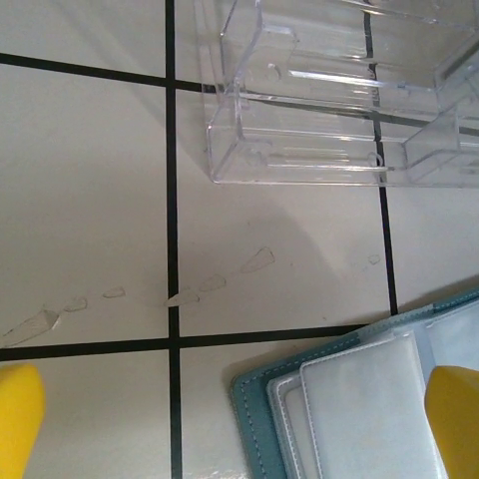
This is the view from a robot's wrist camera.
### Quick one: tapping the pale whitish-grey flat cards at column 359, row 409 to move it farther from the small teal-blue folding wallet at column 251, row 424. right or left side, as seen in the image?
left

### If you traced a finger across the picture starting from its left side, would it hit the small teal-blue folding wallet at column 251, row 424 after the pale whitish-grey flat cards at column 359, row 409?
no

